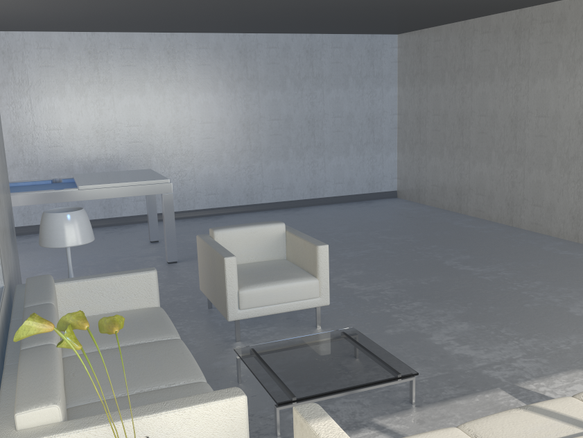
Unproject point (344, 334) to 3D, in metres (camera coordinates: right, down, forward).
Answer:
(0.32, 0.70, 3.68)

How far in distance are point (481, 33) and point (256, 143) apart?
3.32m

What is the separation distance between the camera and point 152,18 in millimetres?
6761

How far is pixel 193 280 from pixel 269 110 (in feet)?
12.9

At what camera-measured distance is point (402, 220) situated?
26.3ft

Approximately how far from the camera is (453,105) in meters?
8.29

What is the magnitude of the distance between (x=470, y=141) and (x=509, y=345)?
4.59 m

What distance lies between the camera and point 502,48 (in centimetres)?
731

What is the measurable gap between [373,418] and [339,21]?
5691mm

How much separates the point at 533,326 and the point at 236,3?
13.0 feet

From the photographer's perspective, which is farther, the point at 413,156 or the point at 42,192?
the point at 413,156

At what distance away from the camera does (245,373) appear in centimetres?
363

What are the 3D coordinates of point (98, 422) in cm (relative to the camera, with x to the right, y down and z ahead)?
(-62, 65, 195)

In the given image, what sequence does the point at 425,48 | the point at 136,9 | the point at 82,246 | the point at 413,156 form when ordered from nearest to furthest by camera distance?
the point at 136,9 → the point at 82,246 → the point at 425,48 → the point at 413,156

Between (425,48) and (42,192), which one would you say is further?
(425,48)

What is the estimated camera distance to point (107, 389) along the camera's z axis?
265cm

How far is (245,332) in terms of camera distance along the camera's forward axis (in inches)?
168

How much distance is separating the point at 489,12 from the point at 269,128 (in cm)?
330

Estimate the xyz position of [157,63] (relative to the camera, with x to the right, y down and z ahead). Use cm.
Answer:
(-177, -205, 816)

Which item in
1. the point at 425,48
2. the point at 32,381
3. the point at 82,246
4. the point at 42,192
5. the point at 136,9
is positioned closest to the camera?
the point at 32,381

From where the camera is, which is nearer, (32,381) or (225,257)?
(32,381)

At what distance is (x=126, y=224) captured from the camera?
8337 mm

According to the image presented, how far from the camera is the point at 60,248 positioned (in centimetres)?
704
